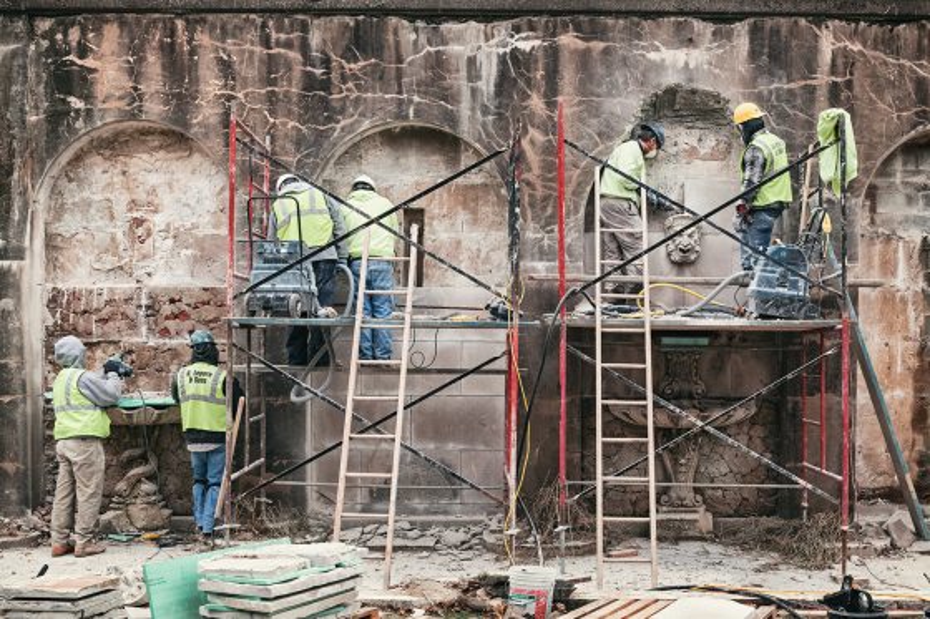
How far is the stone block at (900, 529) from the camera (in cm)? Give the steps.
Opposite edges: (892, 513), (908, 547)
Physical size ~ 35.4 cm
Size in pixels = sqrt((908 - 892)**2 + (547 - 513)**2) = 38 px
Focal length ~ 1110 px
Distance from the camera = focal length * physical size / size in pixels = 1110 * 35.4 / 38 = 1034.1 cm
